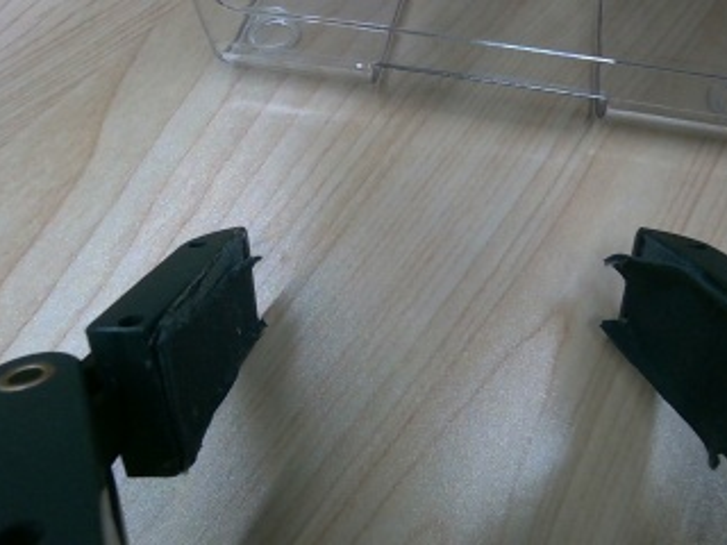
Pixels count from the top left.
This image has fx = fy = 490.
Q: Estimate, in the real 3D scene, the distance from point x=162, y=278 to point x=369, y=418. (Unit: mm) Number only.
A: 45
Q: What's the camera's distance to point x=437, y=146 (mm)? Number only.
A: 121
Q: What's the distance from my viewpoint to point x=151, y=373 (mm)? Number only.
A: 64
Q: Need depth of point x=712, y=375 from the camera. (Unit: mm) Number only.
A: 69
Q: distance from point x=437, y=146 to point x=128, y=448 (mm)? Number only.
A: 91
